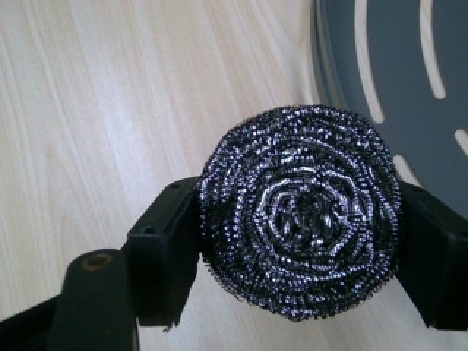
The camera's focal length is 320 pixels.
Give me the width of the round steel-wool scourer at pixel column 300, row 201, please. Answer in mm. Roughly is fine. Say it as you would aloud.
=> forty-five millimetres
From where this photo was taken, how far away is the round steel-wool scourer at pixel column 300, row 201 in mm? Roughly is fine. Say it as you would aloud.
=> sixty-seven millimetres
